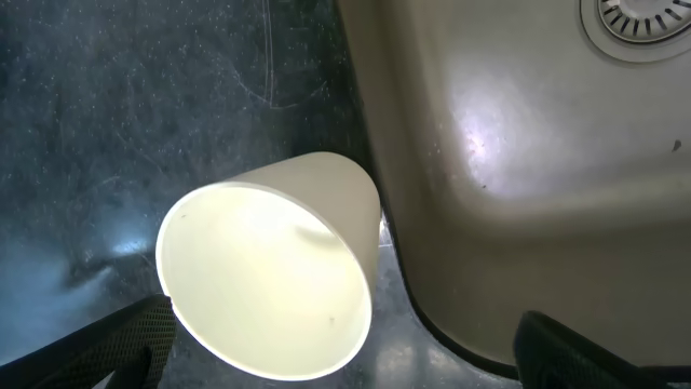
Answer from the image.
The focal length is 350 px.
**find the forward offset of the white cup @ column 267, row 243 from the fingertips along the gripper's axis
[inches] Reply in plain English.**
The fingertips would draw even with the white cup @ column 267, row 243 after a forward move of 2.4 inches.

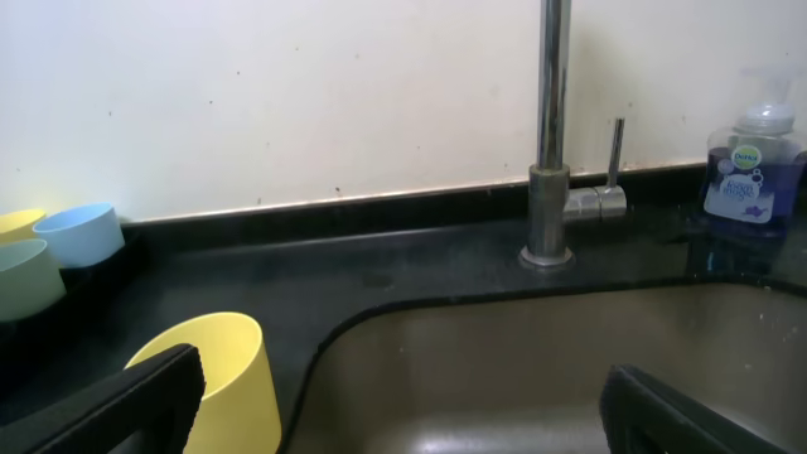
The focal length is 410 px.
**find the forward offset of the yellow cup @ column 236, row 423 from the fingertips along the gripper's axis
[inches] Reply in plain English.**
The fingertips would draw even with the yellow cup @ column 236, row 423 after a forward move of 1.9 inches.

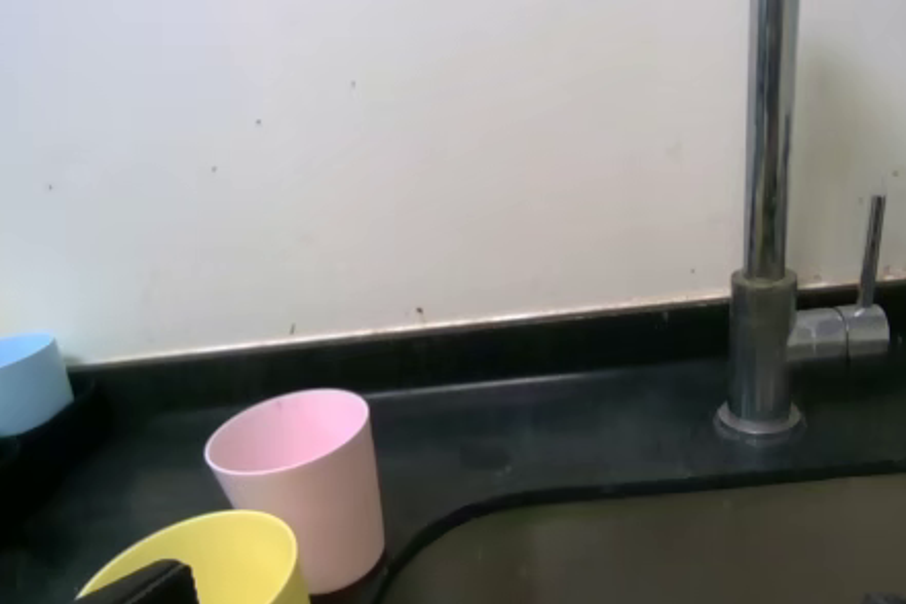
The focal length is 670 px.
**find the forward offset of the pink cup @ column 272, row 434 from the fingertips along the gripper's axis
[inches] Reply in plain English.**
The fingertips would draw even with the pink cup @ column 272, row 434 after a forward move of 7.7 inches.

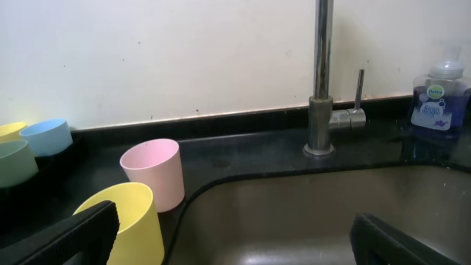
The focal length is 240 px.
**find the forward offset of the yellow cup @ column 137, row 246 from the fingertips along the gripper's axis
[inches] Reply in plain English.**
The fingertips would draw even with the yellow cup @ column 137, row 246 after a forward move of 1.9 inches.

